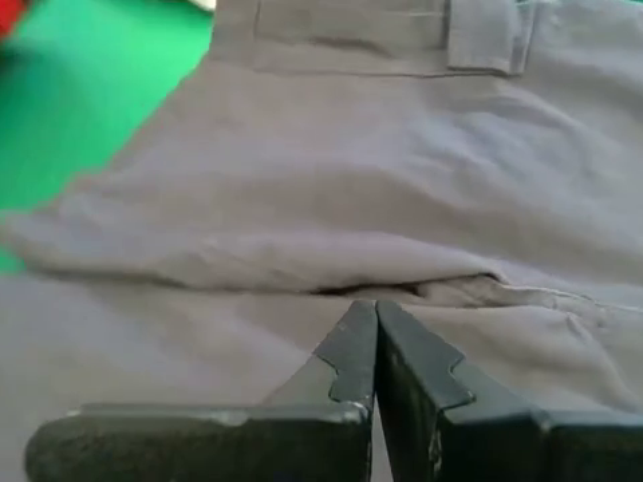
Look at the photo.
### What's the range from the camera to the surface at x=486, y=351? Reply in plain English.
The depth is 0.157 m.

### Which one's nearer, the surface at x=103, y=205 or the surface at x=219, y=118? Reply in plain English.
It looks like the surface at x=103, y=205 is nearer.

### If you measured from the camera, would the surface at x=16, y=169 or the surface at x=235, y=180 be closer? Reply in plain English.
The surface at x=235, y=180.

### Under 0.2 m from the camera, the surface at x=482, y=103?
no

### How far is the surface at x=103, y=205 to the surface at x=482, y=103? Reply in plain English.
~0.223 m

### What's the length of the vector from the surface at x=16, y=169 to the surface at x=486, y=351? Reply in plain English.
Estimated: 0.308 m.

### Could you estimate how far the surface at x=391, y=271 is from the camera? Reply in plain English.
The surface at x=391, y=271 sits about 0.175 m away.

